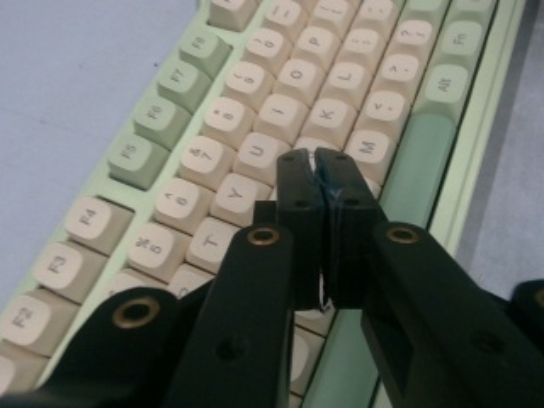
Work out how far the keyboard at (187, 179) is from the camera's viewpoint.
=> Approximately 5.5 inches.
Work out how far the spot at pixel (354, 344) is from the camera's viewpoint.
=> Looks like 4.3 inches.
Tell me the distance from the viewpoint to the spot at pixel (218, 199).
=> 5.2 inches.
Range to the spot at pixel (84, 279)?
=> The camera is 5.2 inches from the spot at pixel (84, 279).
Depth reading at the spot at pixel (216, 67)?
=> The camera is 6.3 inches from the spot at pixel (216, 67).
